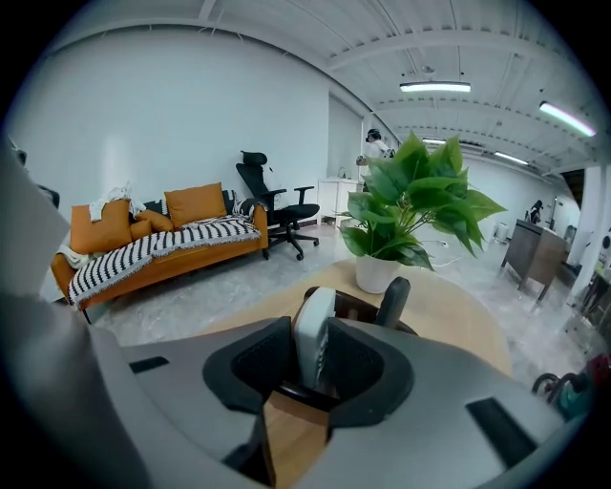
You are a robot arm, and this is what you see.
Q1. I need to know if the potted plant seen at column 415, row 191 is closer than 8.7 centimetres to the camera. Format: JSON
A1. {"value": false}

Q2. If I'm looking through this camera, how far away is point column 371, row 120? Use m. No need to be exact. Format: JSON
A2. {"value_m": 2.90}

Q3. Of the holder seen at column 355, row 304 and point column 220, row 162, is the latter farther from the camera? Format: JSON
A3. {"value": true}

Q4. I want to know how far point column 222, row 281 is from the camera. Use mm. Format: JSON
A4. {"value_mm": 1019}

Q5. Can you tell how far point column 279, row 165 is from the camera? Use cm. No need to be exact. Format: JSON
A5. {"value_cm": 171}

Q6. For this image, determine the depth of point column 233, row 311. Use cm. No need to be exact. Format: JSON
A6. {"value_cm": 77}

